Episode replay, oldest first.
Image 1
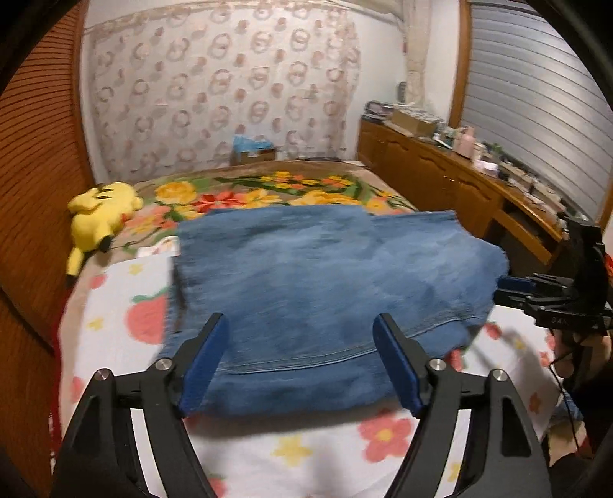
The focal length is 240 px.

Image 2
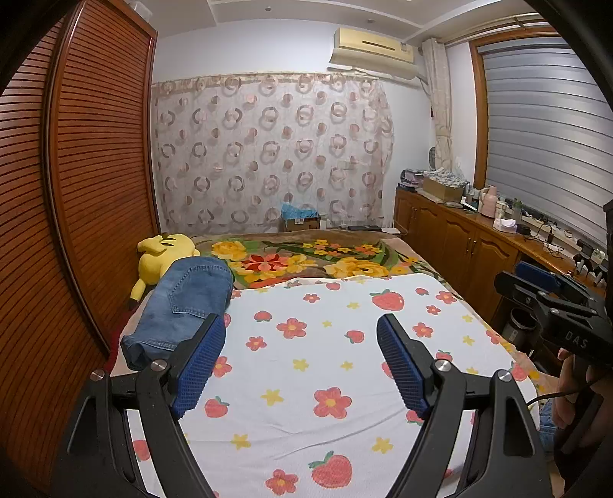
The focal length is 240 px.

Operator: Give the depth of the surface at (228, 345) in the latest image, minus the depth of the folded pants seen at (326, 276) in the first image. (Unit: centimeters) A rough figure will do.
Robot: 12
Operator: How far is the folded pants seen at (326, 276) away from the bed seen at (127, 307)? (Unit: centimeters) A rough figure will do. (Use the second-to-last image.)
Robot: 25
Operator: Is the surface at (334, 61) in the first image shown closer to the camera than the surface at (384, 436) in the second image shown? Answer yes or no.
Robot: no
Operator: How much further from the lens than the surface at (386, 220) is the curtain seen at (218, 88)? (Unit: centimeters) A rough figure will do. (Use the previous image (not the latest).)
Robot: 100
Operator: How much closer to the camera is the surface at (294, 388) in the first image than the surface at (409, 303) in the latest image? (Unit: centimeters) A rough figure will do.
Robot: 33
